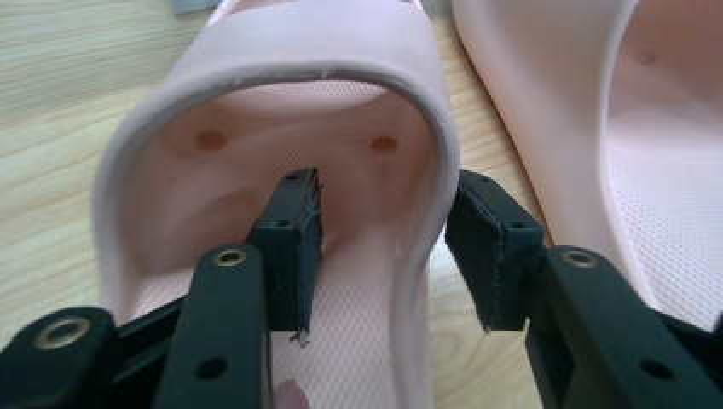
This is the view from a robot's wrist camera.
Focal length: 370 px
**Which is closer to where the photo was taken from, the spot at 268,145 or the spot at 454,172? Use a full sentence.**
Between the spot at 268,145 and the spot at 454,172, the one closer to the camera is the spot at 454,172.

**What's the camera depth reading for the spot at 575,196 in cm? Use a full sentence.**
Measured from the camera, the spot at 575,196 is 13.7 centimeters away.

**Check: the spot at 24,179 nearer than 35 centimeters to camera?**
Yep.

